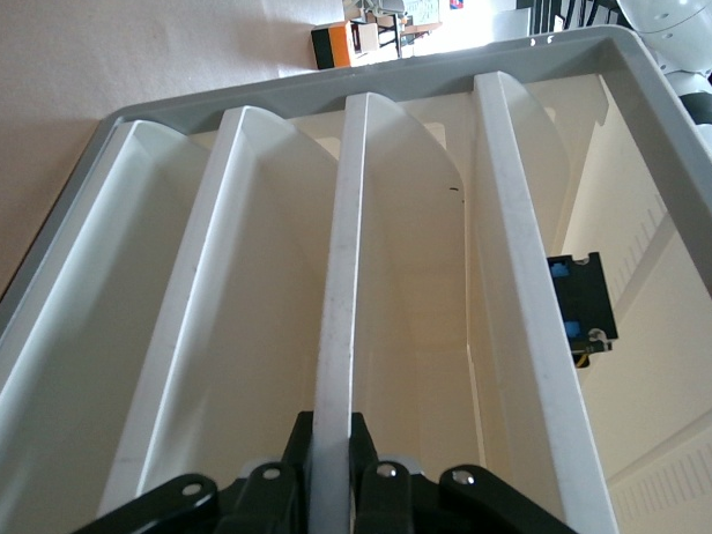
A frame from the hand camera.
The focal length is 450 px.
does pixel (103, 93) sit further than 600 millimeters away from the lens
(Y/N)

N.

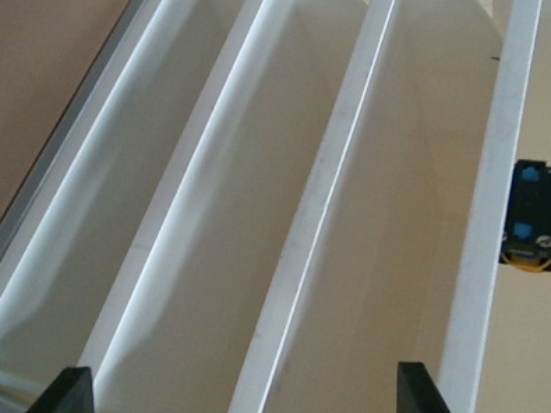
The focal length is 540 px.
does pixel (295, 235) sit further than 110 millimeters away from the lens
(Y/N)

Y.

